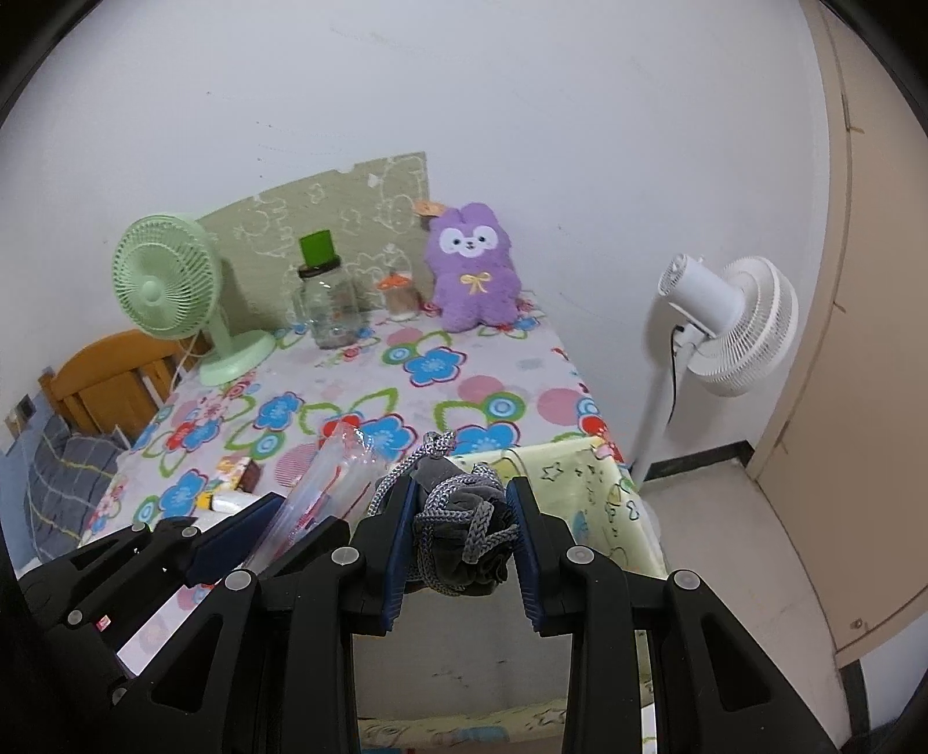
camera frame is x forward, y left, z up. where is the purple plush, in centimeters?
(50.9, -2.6, 16.3)
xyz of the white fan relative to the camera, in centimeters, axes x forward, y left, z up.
(47.0, -49.3, 14.9)
